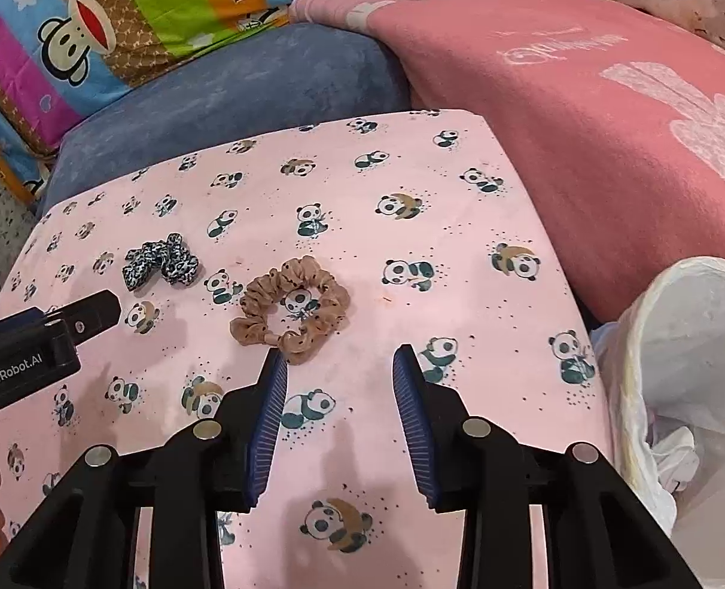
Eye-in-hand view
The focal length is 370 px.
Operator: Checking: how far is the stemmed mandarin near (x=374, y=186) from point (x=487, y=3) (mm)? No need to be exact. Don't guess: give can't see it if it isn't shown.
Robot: can't see it
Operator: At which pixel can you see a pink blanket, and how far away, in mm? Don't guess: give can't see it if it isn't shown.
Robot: (x=606, y=108), 268 millimetres
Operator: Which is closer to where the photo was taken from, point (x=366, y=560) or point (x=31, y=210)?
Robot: Point (x=366, y=560)
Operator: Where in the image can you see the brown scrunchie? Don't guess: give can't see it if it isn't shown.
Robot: (x=292, y=308)
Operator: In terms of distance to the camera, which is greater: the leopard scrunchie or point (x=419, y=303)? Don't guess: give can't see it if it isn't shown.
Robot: The leopard scrunchie
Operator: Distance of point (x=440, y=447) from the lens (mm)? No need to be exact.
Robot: Around 80 millimetres
